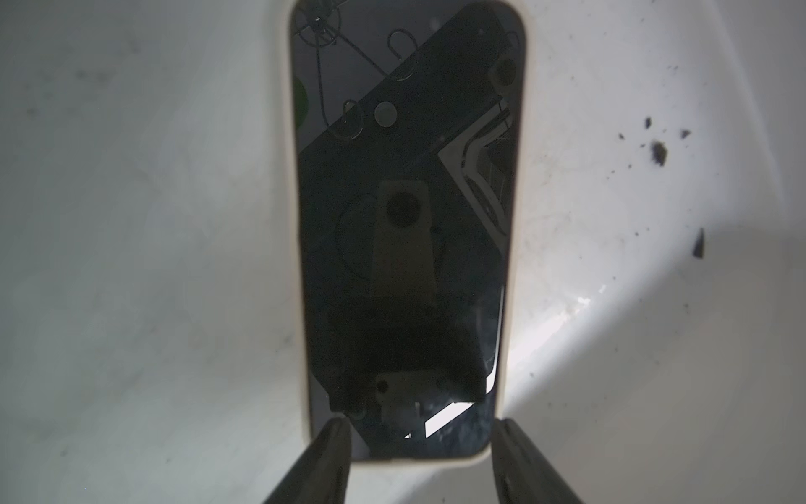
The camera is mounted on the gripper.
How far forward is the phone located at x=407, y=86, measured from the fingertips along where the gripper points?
I'd say 4 cm.
